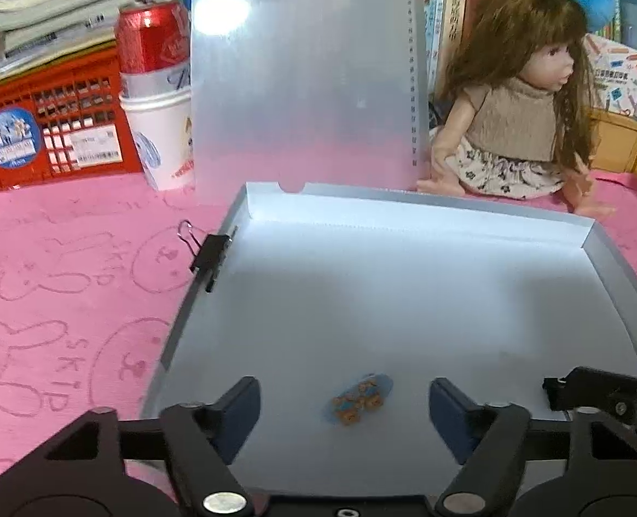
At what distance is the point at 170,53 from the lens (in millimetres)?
298

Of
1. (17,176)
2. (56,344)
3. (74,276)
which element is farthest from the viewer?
(17,176)

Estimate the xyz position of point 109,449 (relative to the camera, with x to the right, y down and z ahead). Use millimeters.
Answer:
(-44, 39, 70)

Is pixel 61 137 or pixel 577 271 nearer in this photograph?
pixel 577 271

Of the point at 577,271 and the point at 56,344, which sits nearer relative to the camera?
the point at 56,344

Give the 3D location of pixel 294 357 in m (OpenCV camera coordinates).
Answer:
(-0.014, 0.054, 0.221)

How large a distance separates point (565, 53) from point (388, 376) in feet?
1.085

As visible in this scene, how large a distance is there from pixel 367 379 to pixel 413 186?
0.227 meters

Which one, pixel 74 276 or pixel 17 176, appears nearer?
pixel 74 276

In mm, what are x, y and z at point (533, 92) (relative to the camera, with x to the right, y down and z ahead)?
(201, -163, 329)

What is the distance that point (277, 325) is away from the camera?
238 millimetres

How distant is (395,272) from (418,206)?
6.4 centimetres

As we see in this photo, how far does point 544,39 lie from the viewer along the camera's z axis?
28.0 cm

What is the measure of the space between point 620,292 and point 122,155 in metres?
0.490

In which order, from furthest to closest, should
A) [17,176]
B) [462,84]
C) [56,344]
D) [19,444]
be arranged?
1. [17,176]
2. [462,84]
3. [56,344]
4. [19,444]

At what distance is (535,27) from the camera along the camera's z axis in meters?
0.274

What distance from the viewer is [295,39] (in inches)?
13.72

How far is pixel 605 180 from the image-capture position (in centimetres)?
44.7

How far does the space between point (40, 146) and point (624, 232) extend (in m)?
0.663

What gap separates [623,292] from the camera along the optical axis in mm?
248

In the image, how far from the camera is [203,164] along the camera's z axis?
351mm

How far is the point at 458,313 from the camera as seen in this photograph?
9.79 inches

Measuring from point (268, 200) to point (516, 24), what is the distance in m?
0.262
